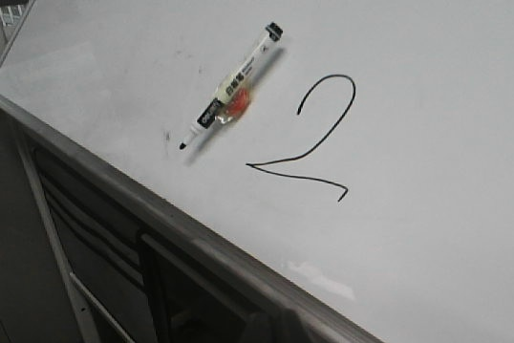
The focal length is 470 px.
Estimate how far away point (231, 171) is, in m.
0.41
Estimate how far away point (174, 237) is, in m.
0.43
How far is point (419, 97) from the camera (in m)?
0.32
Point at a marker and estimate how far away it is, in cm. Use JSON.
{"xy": [229, 86], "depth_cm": 40.7}
